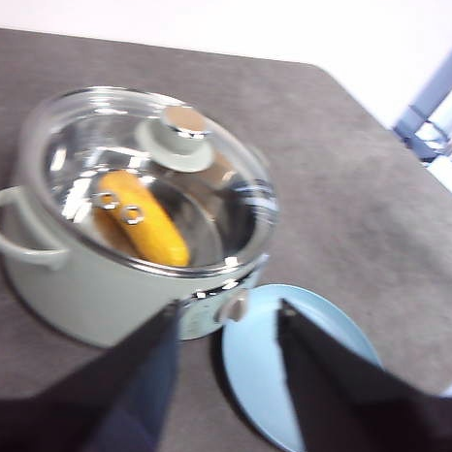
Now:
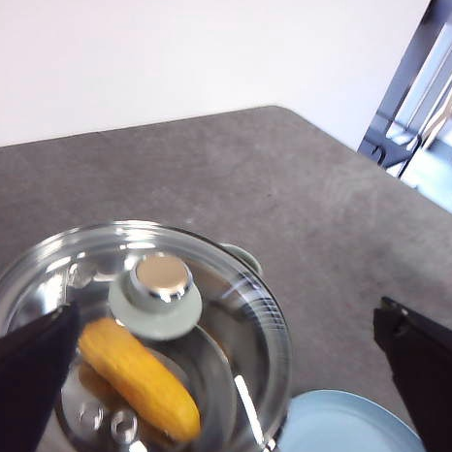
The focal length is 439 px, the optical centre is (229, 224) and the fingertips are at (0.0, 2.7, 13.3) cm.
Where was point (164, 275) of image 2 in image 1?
[187, 121]
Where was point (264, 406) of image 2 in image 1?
[243, 248]
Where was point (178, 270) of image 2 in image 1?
[200, 122]
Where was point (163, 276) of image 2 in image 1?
[186, 122]
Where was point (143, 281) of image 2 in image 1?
[169, 119]
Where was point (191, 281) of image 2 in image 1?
[208, 133]
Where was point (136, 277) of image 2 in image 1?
[164, 116]
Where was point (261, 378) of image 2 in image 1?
[246, 235]
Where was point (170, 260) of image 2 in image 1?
[194, 113]
